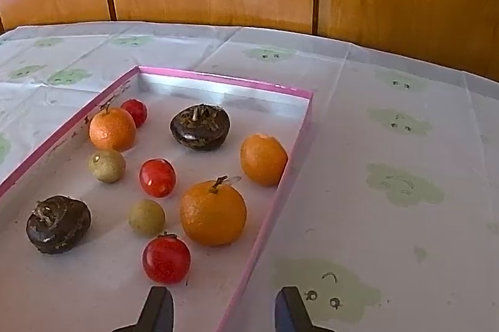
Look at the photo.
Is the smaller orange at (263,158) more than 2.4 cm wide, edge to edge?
Yep.
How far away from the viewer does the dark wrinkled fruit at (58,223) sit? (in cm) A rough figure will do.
Roughly 22 cm.
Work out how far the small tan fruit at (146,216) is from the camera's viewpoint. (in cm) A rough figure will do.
Roughly 23 cm.
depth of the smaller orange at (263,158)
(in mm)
Roughly 261 mm.
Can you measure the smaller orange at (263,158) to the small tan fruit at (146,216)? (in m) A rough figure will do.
Roughly 0.09 m.
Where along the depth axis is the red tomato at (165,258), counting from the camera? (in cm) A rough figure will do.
Roughly 21 cm.
